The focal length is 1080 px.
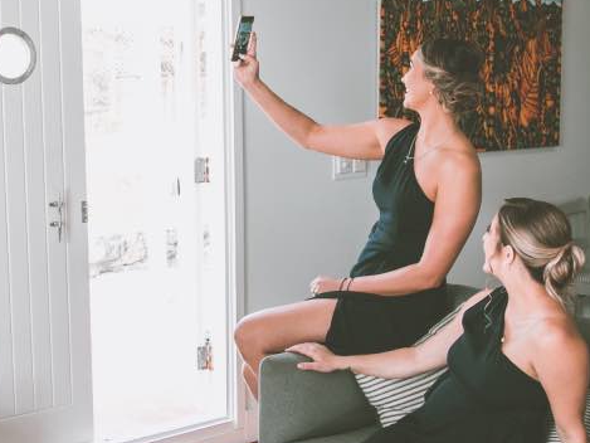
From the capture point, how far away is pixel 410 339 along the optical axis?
138 inches

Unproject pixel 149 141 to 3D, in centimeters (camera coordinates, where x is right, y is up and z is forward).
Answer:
(-81, 44, 596)

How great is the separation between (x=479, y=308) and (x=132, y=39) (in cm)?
308

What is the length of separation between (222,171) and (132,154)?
5.26 ft

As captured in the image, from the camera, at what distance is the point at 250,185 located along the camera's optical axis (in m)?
4.66

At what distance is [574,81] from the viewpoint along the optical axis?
6573 mm

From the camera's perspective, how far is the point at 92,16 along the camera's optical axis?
561cm

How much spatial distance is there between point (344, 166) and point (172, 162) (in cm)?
79

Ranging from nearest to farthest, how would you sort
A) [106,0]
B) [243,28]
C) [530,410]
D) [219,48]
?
1. [530,410]
2. [243,28]
3. [219,48]
4. [106,0]

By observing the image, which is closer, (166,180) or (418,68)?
(418,68)

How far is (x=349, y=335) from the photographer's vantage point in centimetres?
350

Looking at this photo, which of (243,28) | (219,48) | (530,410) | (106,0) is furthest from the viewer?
(106,0)

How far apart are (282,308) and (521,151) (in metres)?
2.92

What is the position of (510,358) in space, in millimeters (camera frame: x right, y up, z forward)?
(561, -364, 2945)

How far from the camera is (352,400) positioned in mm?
3549

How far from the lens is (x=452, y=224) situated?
3.38 meters

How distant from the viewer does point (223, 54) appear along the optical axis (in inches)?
177

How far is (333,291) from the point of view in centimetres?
355

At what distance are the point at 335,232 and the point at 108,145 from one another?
1.51 metres

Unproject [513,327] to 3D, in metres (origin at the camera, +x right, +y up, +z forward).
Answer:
(0.57, -0.28, 2.94)

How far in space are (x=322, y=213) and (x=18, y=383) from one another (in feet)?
5.53

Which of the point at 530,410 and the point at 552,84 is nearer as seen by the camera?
the point at 530,410

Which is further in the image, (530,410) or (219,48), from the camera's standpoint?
(219,48)
